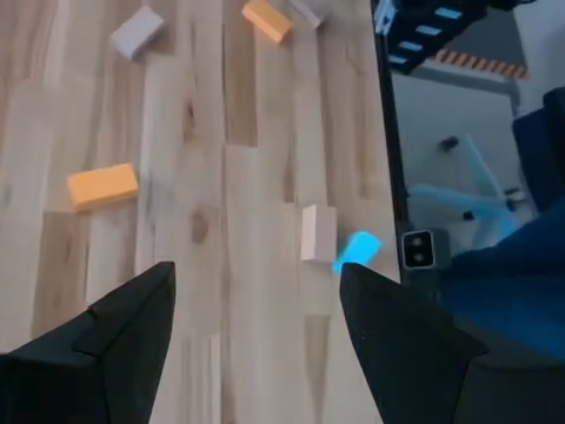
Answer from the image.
Should you shift left or right to be lined up with the orange block at pixel (105, 186)? -> Left, I think.
How far ahead of the fingertips is the orange block at pixel (105, 186), measured along the gripper's pointing direction, in centimeters? No need to be exact. -> 25 cm or so.
